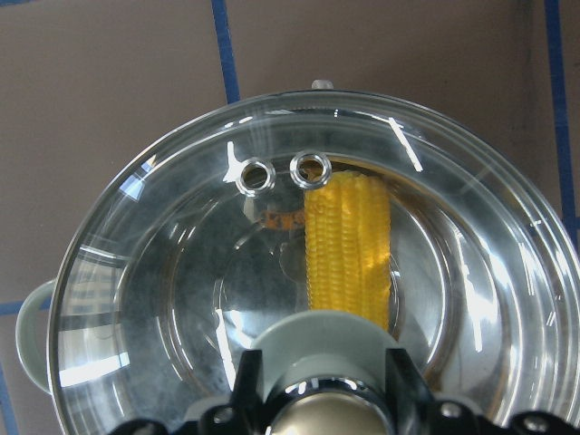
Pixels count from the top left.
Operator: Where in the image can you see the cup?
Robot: not in view
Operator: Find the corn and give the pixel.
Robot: (x=348, y=246)
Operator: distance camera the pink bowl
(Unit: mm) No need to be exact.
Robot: no pink bowl in view
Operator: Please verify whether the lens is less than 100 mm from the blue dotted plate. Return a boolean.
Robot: no blue dotted plate in this image
